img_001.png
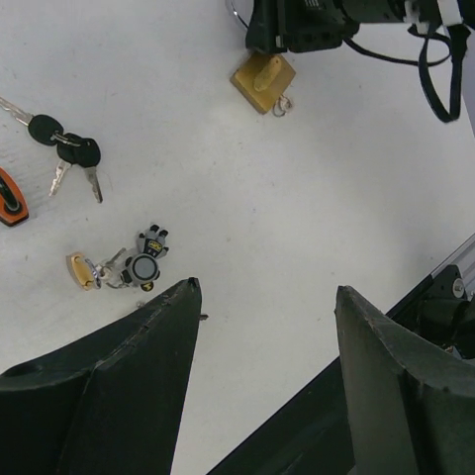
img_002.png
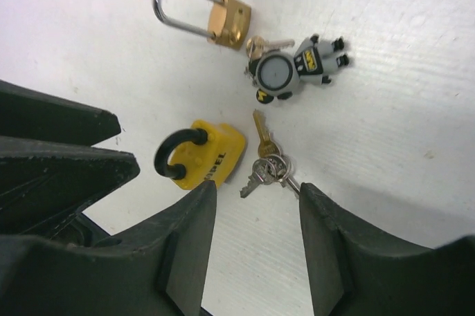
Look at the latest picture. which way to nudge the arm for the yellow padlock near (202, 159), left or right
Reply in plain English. Compared with the jaws, the yellow padlock near (202, 159) is off to the left.
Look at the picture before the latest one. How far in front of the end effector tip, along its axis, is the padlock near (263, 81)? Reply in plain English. Looking down the gripper's axis, the fingertips are behind the padlock near (263, 81) by 328 mm.
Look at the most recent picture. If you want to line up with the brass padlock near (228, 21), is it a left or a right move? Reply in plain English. The brass padlock near (228, 21) is positioned to the gripper's left.
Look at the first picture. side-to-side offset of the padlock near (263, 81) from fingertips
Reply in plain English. For the fingers to line up with the padlock near (263, 81), the hand should shift 16 mm left.
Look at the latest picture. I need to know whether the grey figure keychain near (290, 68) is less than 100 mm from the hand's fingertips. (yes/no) Yes
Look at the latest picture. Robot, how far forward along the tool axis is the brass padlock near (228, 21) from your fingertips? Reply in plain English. Ignoring sideways offset, the brass padlock near (228, 21) is ahead of the fingertips along the gripper's axis by 100 mm.
